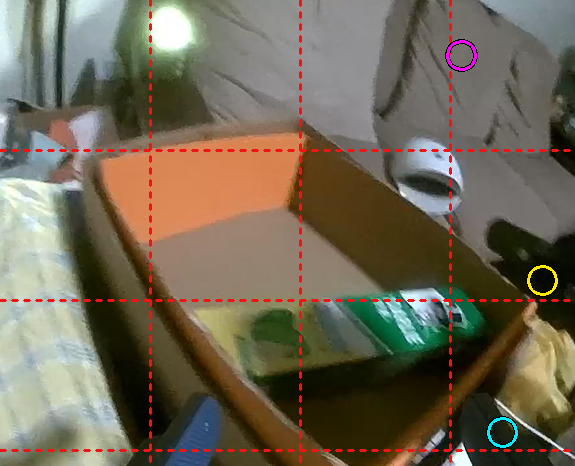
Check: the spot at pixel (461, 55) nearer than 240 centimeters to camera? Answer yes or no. yes
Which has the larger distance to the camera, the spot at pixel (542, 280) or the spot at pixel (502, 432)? the spot at pixel (542, 280)
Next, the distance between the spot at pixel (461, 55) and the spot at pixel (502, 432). 134.8 centimeters
